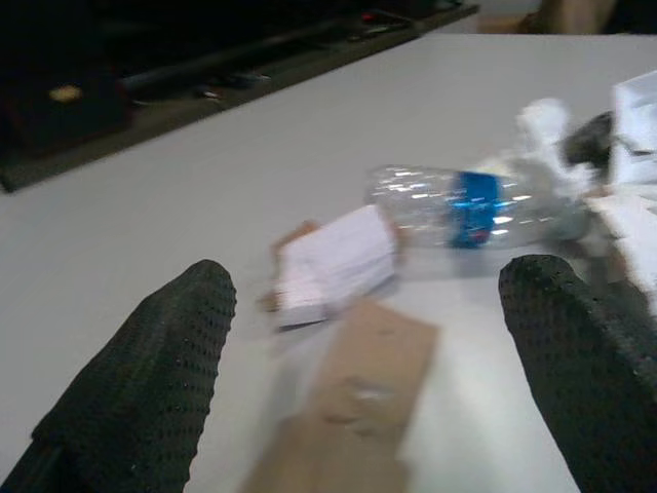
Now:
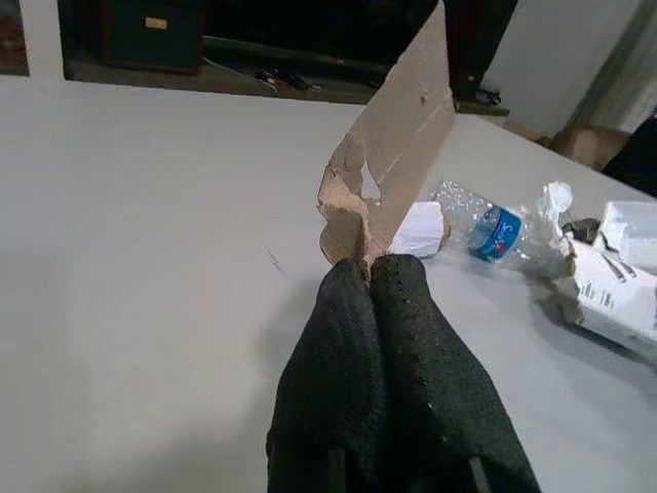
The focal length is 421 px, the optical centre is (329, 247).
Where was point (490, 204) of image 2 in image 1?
[450, 176]
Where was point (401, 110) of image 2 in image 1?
out of view
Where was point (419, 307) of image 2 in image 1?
on the gripper
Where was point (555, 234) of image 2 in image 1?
[558, 178]
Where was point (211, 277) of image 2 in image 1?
hidden
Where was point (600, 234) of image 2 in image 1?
[617, 141]
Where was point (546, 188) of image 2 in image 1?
[524, 118]
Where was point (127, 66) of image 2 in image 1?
[59, 149]
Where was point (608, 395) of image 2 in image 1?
out of view
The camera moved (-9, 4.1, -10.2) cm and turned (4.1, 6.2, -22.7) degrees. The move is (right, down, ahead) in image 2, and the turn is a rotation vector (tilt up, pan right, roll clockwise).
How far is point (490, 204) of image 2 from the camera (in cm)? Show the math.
Same point in image 1: (450, 176)
Lens distortion: small
Without the rotation = (450, 176) rotated by (-4.1, -6.2, 22.7) degrees = (414, 249)
Shift in x = 414 - 490 = -76 px
Pixels from centre = 414 - 329 = 85 px
Depth = (focal length * move right - pixels from centre * move ahead) / shift = (421 * (-9) - 85 * (-10.2)) / (-76) = (-3789 - (-867)) / (-76) = -2922 / (-76) = 38.4 cm
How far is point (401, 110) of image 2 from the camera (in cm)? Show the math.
Same point in image 1: out of view, so can't triangulate
Depth by eye: about 12.9 cm
